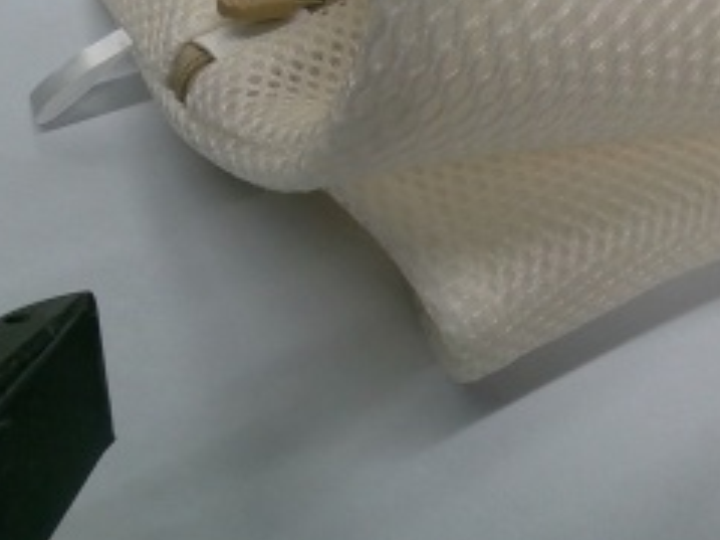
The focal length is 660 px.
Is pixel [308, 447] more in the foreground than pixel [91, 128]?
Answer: Yes
